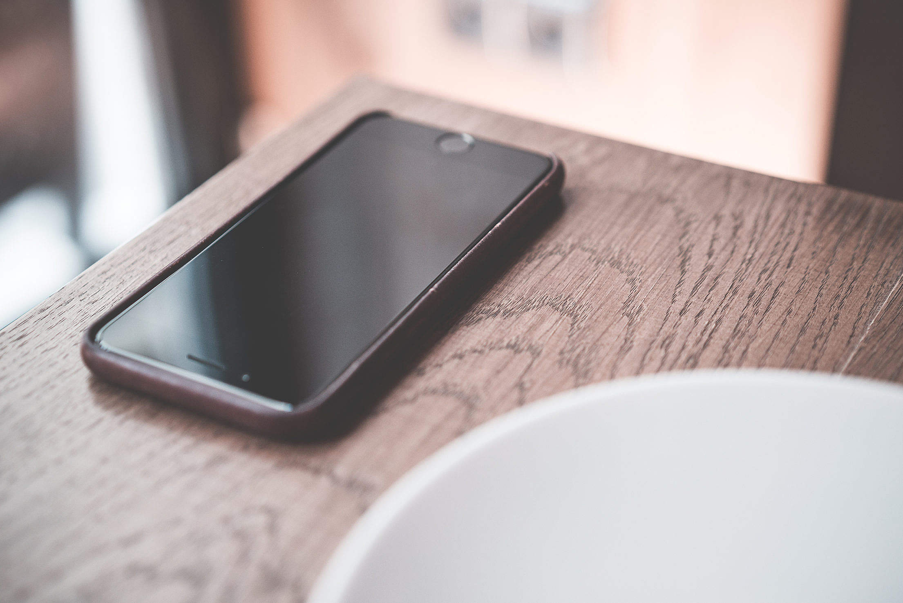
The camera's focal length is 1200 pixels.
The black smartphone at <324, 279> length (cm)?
14.7
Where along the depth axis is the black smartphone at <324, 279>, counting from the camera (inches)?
14.6
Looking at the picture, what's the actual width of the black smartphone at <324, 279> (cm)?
6.6
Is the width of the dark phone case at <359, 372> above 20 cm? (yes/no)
No.
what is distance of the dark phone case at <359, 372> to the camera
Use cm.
33.4
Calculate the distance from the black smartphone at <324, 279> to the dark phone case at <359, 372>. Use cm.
4.8
